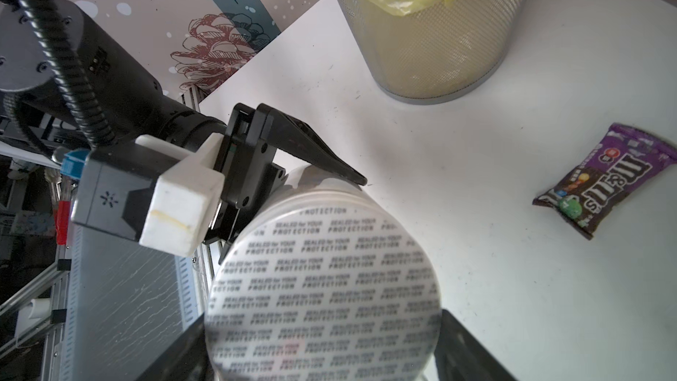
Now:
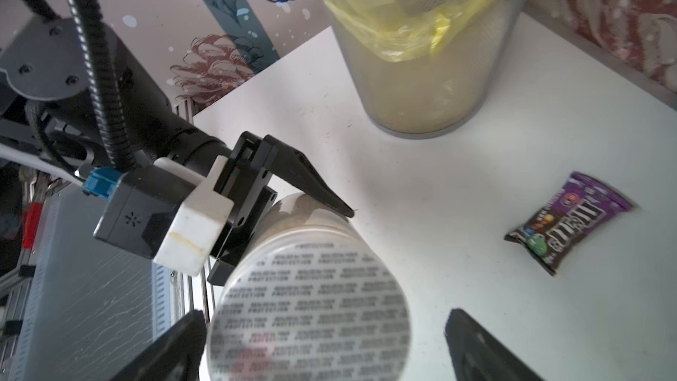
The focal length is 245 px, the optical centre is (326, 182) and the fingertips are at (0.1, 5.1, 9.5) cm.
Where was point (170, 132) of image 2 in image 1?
[165, 117]
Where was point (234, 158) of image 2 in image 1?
[230, 134]
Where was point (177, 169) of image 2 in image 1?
[160, 146]
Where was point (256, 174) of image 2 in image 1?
[254, 148]
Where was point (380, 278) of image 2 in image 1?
[404, 249]
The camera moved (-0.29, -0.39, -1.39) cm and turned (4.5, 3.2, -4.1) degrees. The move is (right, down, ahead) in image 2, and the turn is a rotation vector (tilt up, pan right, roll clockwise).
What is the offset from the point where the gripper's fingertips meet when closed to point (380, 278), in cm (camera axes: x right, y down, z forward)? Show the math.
Same point in image 1: (404, 249)
Lens distortion: small
With the camera's turn undone = (404, 249) rotated by (-4.5, -3.2, 4.1) degrees = (385, 274)
Parallax in x = 385 - 380 = 5 px, too small to triangulate
Depth ≈ 10.1 cm
Right of the camera ≈ 2.2 cm
Down from the camera ≈ 3.7 cm
From the fingertips = (right, down, depth) - fingertips = (2.2, 3.7, 10.1) - (0.1, 5.1, 9.5) = (2.1, -1.4, 0.6) cm
Between the fingers? maybe
